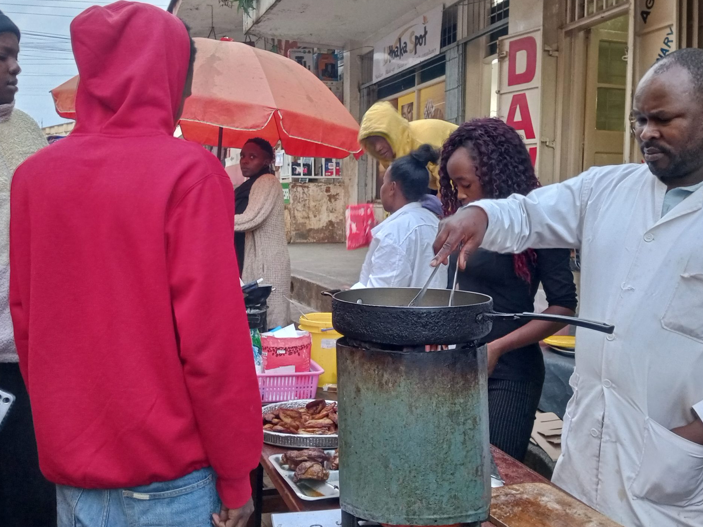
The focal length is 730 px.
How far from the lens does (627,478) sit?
2.00m

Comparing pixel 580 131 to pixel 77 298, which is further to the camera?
pixel 580 131

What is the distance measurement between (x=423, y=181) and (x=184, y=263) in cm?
255

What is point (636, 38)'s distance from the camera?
5.70 metres

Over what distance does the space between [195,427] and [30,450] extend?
132 centimetres

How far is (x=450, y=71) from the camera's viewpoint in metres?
10.2

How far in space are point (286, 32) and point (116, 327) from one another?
12.4 m

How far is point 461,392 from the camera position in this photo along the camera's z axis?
1638 millimetres

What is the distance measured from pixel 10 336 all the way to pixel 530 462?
259cm

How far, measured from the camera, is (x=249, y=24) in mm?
13033

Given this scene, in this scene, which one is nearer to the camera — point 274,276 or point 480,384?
point 480,384

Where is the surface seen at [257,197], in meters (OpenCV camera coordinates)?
(-0.66, -0.47, 5.15)

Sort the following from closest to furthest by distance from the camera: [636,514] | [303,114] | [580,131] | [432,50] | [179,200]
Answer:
[179,200] < [636,514] < [303,114] < [580,131] < [432,50]

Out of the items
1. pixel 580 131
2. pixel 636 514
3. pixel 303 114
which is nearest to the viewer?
pixel 636 514

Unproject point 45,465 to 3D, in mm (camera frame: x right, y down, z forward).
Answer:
(-723, 478, 1717)

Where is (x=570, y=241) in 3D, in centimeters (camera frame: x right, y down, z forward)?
(71, -7, 235)

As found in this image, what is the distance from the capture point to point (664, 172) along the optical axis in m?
2.03

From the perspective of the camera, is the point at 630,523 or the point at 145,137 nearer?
the point at 145,137

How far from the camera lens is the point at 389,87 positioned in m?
13.2

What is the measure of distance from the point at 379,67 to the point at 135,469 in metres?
12.1

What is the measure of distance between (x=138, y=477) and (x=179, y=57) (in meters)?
1.00

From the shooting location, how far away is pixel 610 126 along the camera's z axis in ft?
24.5

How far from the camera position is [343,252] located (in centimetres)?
1393
